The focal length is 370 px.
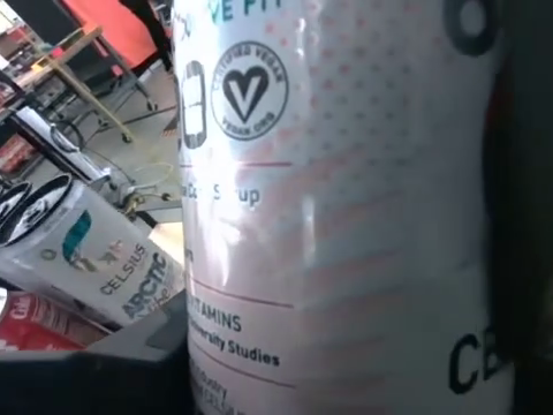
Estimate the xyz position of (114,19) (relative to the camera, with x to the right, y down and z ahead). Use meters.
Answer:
(-1.836, -2.144, 4.329)

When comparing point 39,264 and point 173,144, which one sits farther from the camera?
point 173,144

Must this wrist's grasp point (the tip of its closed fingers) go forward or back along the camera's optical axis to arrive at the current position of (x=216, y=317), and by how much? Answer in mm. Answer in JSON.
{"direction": "back", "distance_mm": 48}

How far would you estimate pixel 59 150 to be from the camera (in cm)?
307.1

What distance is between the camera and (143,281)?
241 mm

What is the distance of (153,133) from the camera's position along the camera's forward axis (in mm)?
3687

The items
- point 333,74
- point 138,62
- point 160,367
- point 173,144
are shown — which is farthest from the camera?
point 138,62

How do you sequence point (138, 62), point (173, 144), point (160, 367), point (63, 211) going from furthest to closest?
point (138, 62), point (173, 144), point (63, 211), point (160, 367)

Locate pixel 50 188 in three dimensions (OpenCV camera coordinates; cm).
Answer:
(-13.7, -1.2, 23.3)

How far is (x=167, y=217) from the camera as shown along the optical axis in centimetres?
250.1

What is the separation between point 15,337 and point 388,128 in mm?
263

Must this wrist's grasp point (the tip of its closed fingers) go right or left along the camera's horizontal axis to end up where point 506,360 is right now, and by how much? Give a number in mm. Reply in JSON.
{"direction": "right", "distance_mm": 21}

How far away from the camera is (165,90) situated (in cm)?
425.3

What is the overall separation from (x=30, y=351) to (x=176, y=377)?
0.026 metres

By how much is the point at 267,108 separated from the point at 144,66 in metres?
5.291

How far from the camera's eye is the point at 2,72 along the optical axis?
2687 mm

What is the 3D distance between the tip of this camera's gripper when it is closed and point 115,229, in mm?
165

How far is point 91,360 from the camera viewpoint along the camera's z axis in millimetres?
64

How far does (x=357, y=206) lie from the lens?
0.159 ft

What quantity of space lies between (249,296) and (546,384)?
0.054 m

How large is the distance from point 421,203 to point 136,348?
0.061 meters

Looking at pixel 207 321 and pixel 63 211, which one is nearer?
pixel 207 321

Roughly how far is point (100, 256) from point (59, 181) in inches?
2.19

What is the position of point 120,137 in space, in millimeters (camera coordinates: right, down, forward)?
(-1669, -748, 4087)

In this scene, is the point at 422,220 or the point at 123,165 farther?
the point at 123,165

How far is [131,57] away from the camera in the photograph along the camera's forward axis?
4.455m

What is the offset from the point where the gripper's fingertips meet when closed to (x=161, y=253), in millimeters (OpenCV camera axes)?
(-95, 11, 153)
